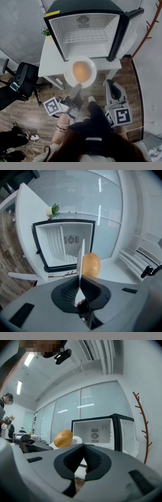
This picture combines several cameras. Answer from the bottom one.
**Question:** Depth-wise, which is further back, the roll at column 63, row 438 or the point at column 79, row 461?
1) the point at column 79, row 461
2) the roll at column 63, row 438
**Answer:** 2

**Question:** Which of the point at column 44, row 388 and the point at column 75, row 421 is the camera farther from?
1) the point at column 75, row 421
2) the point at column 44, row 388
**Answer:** 2

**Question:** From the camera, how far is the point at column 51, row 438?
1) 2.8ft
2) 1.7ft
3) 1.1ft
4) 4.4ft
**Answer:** 4

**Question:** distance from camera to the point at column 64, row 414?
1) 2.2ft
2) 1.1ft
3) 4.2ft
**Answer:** 3

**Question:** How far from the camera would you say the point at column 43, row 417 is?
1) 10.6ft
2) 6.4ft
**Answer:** 2

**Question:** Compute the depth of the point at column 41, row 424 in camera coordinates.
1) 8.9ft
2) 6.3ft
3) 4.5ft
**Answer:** 2

